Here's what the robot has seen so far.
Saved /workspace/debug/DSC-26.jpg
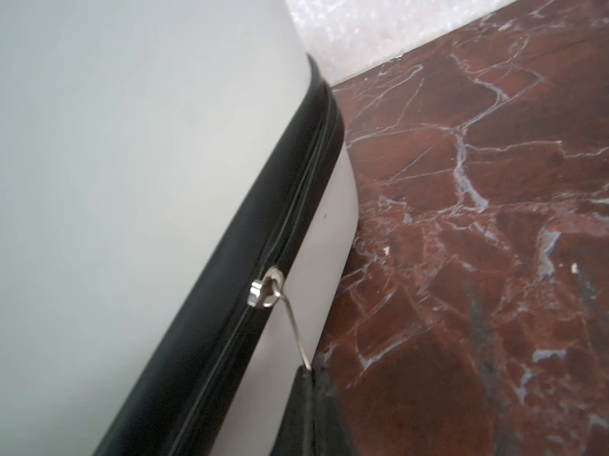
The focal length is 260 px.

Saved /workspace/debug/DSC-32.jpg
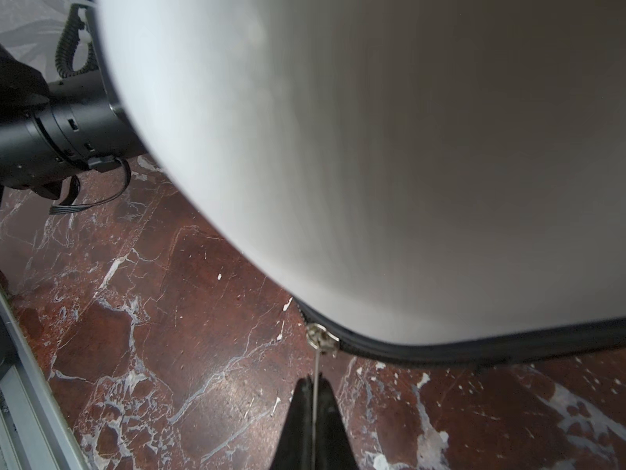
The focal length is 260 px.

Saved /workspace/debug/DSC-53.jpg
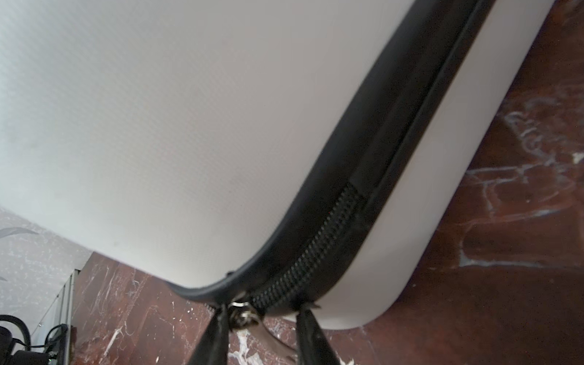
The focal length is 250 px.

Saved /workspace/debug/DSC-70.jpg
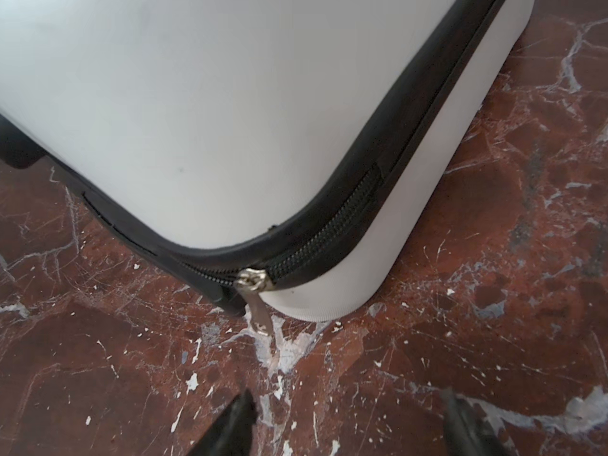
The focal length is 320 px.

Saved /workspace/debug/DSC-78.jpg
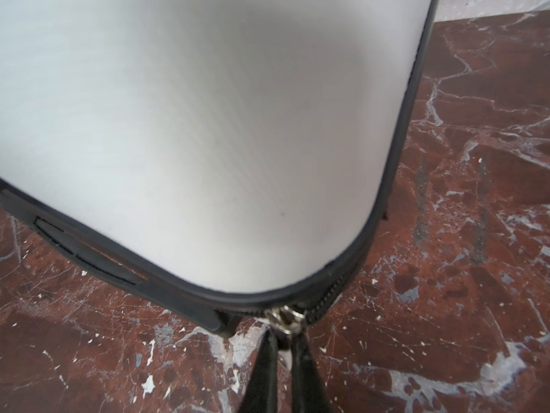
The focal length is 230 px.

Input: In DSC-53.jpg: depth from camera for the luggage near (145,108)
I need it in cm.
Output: 4.8 centimeters
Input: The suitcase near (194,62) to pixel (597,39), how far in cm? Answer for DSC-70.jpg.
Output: 34.6 centimeters
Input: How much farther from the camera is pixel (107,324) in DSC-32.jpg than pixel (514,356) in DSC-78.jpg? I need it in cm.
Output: 12.4 centimeters
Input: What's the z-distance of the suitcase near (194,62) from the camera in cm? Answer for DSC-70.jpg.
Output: 7.6 centimeters
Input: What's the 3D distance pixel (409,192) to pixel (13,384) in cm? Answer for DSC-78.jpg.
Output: 36.9 centimeters
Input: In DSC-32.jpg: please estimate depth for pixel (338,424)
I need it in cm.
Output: 6.9 centimeters
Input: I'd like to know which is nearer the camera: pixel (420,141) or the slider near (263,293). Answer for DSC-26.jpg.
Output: the slider near (263,293)
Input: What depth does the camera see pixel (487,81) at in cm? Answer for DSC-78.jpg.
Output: 27.8 centimeters
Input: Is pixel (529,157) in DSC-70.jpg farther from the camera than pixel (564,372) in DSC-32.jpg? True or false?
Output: true
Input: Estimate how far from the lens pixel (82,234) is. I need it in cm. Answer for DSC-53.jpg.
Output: 5.7 centimeters
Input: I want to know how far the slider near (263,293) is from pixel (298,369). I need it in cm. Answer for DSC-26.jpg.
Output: 2.7 centimeters
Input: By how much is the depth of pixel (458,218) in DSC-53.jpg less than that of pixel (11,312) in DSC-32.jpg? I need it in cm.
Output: 15.1 centimeters
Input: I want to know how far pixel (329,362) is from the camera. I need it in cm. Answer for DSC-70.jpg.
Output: 20.5 centimeters
